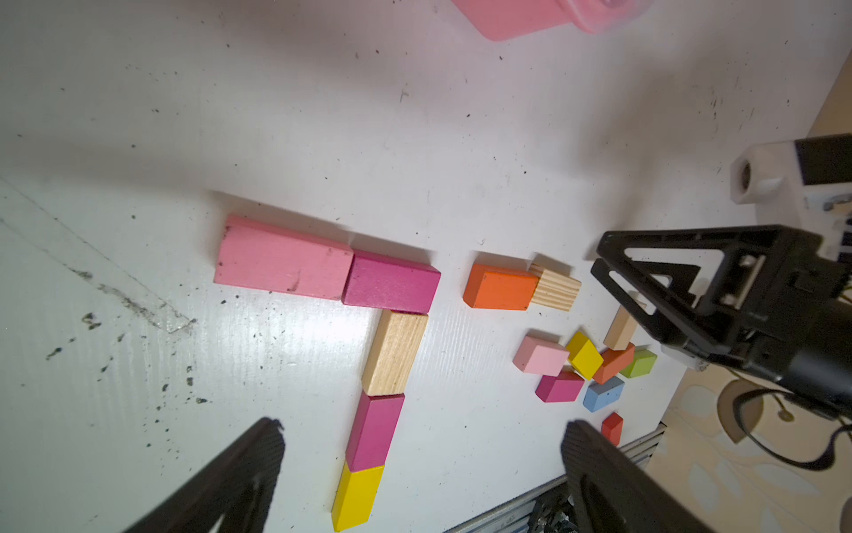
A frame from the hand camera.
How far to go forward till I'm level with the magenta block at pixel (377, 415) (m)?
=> 0.082 m.
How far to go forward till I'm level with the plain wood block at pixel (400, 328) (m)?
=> 0.097 m.
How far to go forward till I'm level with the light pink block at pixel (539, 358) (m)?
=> 0.156 m.
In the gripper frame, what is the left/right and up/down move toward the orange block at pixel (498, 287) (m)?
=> Right 0.056 m, down 0.029 m.
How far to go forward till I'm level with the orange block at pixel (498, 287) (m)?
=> 0.134 m.
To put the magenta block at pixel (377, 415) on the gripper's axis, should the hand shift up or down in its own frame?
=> Down.
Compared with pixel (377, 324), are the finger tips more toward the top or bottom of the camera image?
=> Bottom.
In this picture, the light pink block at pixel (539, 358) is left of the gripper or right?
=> Right.
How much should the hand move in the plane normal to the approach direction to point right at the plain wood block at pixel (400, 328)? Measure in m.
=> Left 0.016 m, down 0.036 m.
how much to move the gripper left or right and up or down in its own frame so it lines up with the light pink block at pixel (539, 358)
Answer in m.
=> Right 0.111 m, down 0.116 m.
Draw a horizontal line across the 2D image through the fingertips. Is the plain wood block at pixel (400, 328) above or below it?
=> Above.
